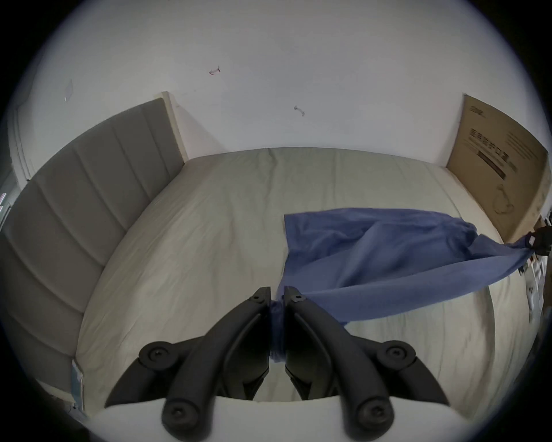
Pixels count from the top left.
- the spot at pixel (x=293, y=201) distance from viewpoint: 405 mm.
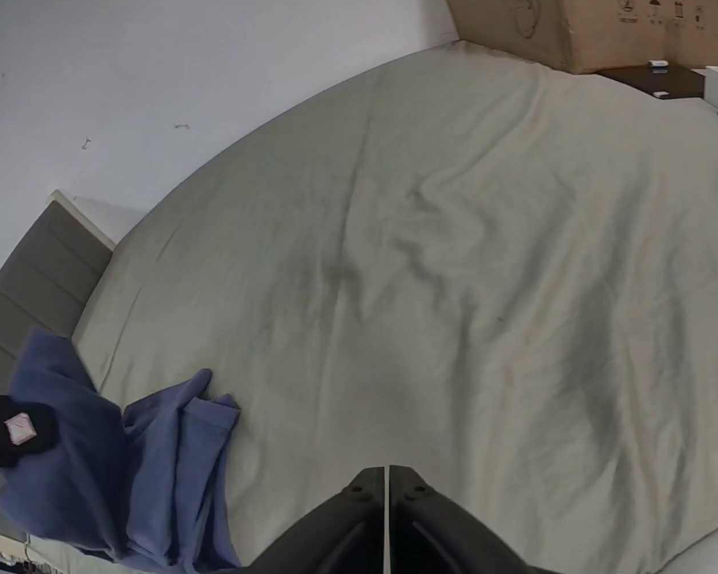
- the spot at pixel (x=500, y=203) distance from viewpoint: 279 mm.
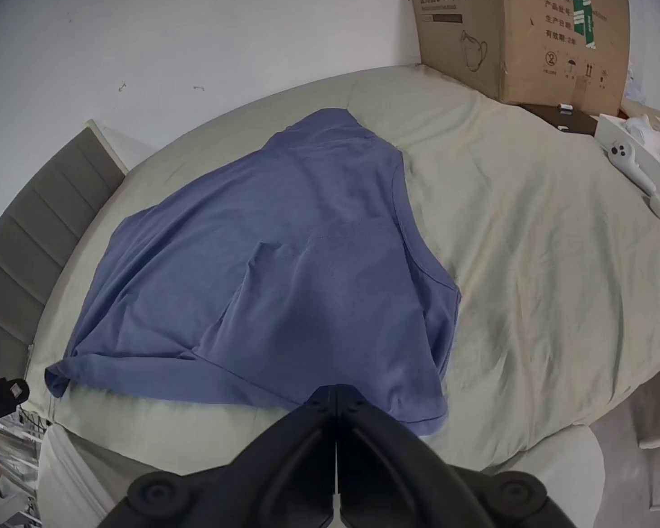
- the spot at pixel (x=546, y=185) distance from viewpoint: 256 mm.
